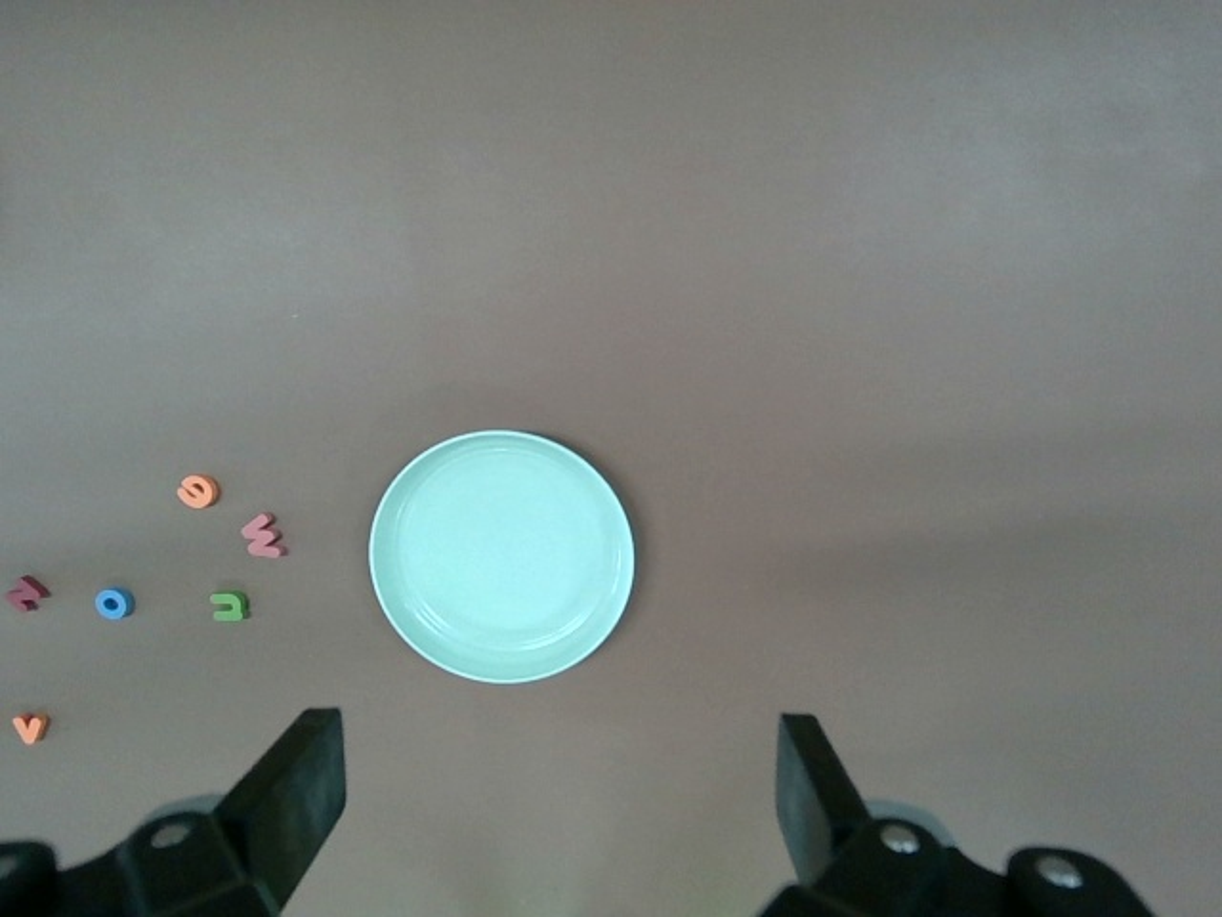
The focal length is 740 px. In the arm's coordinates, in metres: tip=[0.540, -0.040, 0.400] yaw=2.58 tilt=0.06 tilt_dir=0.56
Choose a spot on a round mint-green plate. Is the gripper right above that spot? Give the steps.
Round mint-green plate: pixel (503, 564)
Going straight down, the gripper lands at: (610, 450)
Offset right in the picture ≈ -0.084 m
Offset up in the picture ≈ -0.090 m
Picture right, in the arm's axes = (cos(yaw), sin(yaw)) = (cos(2.58), sin(2.58)) = (-0.846, 0.533)
Picture up, in the arm's axes = (-sin(yaw), cos(yaw)) = (-0.533, -0.846)
Move = offset right × picture right + offset up × picture up = -0.084 × (-0.846, 0.533) + (-0.090) × (-0.533, -0.846) = (0.119, 0.031) m
Target = tip + move = (0.540, -0.040) + (0.119, 0.031) = (0.659, -0.009) m
Length of the move = √(0.119² + 0.031²) = 0.123 m
Lined up (within 0.02 m)? 0.123 ≥ 0.02, so no
